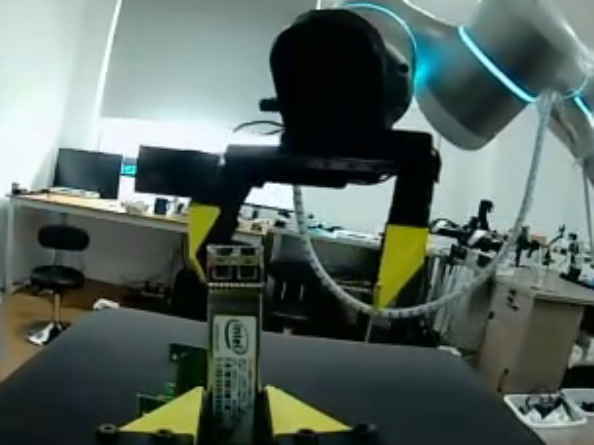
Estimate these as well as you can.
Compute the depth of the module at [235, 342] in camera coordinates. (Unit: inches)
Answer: About 4.3 in.
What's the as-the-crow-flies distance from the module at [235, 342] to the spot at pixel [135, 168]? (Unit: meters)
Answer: My estimate is 2.938 m.
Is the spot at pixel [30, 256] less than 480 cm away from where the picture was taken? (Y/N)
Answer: Y
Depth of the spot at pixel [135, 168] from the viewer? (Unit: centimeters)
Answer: Maybe 278.4 cm.
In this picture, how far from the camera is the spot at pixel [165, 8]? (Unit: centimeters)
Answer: It's roughly 290.9 cm from the lens.
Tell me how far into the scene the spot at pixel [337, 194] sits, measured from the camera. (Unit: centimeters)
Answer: Somewhere near 302.8 cm.
